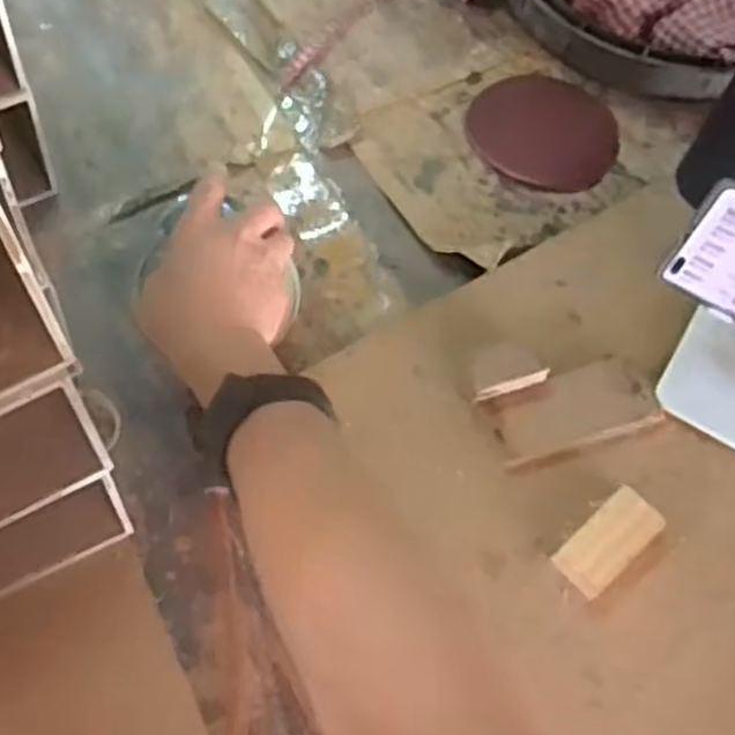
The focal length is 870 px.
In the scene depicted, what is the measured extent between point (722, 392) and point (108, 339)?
1.318ft

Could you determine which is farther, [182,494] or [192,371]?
[182,494]

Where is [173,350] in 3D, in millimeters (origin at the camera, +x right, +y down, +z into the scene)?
(-106, -9, 462)

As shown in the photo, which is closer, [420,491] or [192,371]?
[192,371]

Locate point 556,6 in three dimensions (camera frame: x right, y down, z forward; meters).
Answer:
(0.153, -0.301, 0.731)

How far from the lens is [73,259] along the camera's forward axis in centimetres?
60.4

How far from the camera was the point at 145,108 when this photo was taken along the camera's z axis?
0.665 meters

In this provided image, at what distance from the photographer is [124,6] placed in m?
0.718

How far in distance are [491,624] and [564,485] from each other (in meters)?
0.095

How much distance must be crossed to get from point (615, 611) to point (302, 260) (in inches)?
11.79

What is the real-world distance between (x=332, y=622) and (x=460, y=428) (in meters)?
0.271

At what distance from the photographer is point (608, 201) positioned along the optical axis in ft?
2.246

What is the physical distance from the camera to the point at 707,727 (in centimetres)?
51.5

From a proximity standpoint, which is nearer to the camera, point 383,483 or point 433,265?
point 383,483

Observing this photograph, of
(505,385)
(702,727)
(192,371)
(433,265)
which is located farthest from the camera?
(433,265)

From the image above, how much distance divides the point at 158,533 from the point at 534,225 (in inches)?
13.86

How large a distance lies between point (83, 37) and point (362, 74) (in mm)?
243

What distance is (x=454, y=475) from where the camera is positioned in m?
0.550

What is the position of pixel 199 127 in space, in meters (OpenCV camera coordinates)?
(-0.134, -0.191, 0.667)

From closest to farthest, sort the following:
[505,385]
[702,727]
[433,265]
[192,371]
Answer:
1. [192,371]
2. [702,727]
3. [505,385]
4. [433,265]

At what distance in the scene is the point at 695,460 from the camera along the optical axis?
1.921ft

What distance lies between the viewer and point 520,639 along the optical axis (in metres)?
0.515

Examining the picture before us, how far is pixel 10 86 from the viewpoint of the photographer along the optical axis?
532 mm
